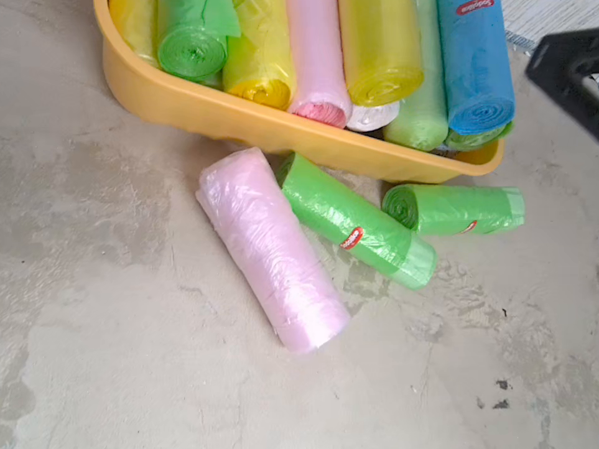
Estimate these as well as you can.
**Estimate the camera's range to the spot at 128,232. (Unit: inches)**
10.5 in

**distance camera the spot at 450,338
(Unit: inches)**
15.5 in

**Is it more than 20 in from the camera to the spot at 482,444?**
nope

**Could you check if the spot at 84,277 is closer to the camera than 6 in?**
nope

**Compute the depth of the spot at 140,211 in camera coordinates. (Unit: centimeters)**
27.6 cm

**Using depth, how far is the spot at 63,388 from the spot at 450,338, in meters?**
0.320 m

